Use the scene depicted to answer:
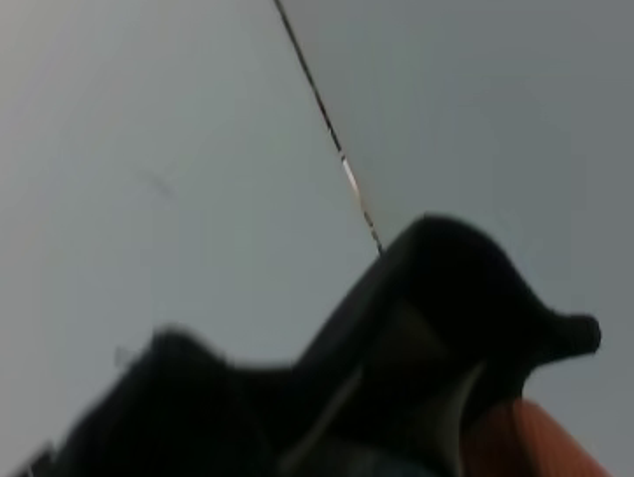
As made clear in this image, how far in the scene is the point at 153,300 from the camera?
0.85 m

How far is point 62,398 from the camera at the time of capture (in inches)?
32.11

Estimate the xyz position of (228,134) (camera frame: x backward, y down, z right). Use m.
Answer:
(-0.905, -0.089, -0.075)

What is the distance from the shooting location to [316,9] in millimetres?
910

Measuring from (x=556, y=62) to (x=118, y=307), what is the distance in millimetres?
388

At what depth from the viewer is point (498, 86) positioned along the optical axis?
74.7cm

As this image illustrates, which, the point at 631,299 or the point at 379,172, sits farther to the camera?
the point at 379,172

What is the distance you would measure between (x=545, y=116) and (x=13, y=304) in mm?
418

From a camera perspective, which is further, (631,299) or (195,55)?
(195,55)

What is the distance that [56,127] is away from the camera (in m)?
0.85

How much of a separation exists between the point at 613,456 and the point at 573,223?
6.91 inches

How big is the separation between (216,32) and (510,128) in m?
0.30

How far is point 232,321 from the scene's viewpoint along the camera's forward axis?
0.88 m

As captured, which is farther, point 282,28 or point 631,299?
point 282,28

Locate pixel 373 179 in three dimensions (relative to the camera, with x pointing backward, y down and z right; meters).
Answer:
(-0.917, -0.051, 0.049)

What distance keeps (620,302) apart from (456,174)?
0.17 meters

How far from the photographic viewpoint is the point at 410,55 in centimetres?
82.0

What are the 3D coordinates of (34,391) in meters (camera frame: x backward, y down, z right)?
(-0.809, 0.115, -0.212)

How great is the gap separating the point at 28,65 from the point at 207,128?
149 millimetres

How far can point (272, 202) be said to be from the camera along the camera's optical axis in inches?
35.81

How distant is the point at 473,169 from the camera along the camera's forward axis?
0.80m
